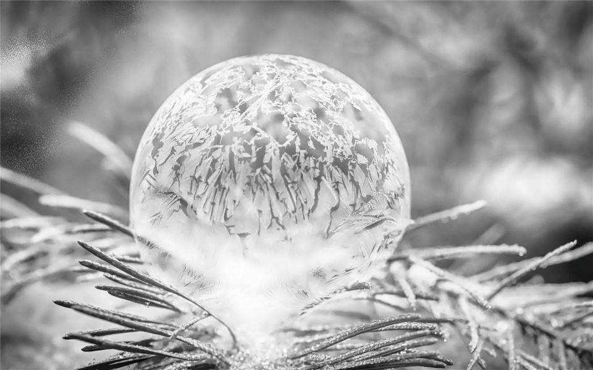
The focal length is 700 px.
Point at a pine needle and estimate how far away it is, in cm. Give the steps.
Position in the image: (354, 333)
Endpoints: (289, 357), (419, 315)
Span in pixels = sqrt((419 - 289)**2 + (357 - 315)**2) = 137 px
Physical span ~ 2.7 cm
Distance from the camera = focal length * physical span / span in pixels = 700 * 2.7 / 137 = 13.8 cm
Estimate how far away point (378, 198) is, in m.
0.14
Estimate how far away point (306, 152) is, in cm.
13.7
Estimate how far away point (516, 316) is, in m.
0.17
